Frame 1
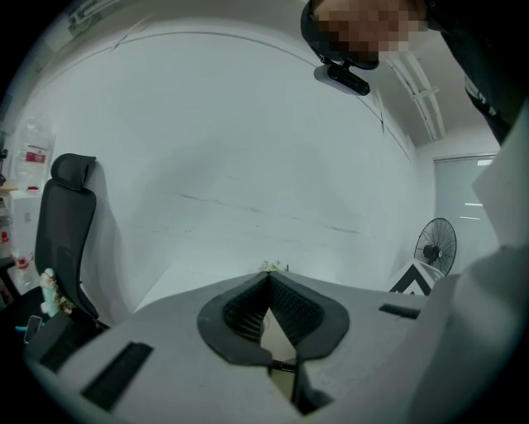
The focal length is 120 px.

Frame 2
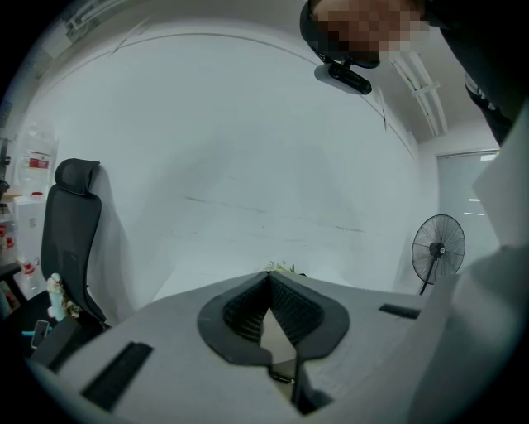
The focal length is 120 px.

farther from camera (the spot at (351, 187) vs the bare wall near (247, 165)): The spot at (351, 187).
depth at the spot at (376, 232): 77 centimetres.
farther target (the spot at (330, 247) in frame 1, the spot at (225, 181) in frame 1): The spot at (330, 247) in frame 1.
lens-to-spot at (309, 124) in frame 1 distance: 58 centimetres.
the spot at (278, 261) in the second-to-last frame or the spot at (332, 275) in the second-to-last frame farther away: The spot at (332, 275) in the second-to-last frame.
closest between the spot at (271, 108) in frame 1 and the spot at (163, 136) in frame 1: The spot at (163, 136) in frame 1.
